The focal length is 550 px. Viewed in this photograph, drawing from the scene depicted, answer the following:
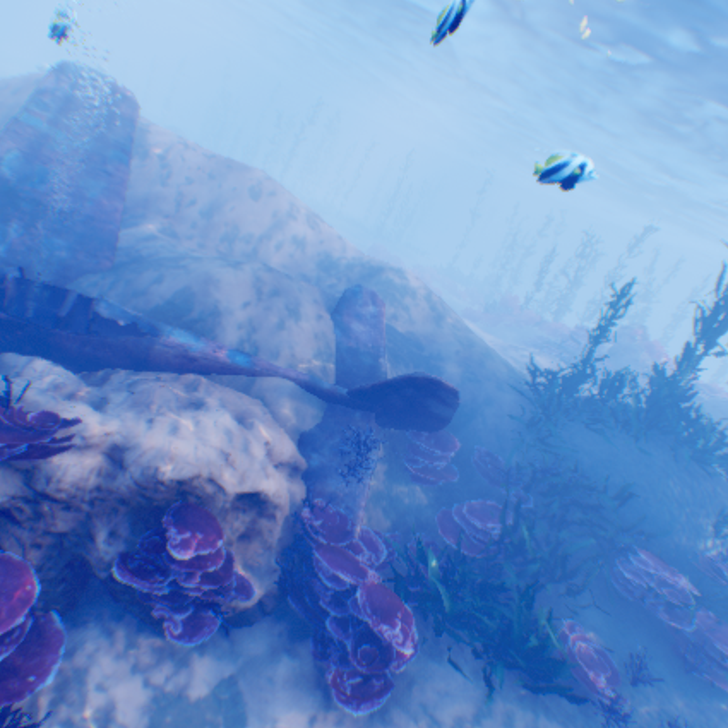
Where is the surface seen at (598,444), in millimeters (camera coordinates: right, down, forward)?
(4965, 1705, 11183)

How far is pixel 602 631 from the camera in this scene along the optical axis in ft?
28.7

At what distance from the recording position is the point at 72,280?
1009 centimetres

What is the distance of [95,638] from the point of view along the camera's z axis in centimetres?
644

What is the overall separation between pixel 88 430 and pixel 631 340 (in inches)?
853

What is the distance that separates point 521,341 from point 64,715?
22.9 metres

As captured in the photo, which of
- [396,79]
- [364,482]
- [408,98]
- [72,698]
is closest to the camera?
[72,698]

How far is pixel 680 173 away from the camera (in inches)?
1318

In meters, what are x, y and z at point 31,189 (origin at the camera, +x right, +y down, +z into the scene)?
(-6.04, -3.19, 10.58)

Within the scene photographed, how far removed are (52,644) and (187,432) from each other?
260 centimetres

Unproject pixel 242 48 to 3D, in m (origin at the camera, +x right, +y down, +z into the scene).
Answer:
(-17.00, -44.80, 80.50)

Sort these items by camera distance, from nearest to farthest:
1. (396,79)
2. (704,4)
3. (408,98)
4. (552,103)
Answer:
(704,4) → (552,103) → (396,79) → (408,98)

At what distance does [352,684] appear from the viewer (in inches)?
260

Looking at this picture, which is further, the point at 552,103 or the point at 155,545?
the point at 552,103

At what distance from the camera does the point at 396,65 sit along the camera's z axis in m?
42.9

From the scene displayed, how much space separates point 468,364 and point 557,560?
193 inches

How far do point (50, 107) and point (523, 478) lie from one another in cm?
1209

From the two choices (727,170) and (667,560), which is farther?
(727,170)

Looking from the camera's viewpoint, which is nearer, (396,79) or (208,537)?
(208,537)

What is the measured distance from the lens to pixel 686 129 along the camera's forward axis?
25.6m

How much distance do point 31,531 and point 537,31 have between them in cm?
2581

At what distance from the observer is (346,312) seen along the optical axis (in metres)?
10.7

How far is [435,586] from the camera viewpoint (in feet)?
26.7
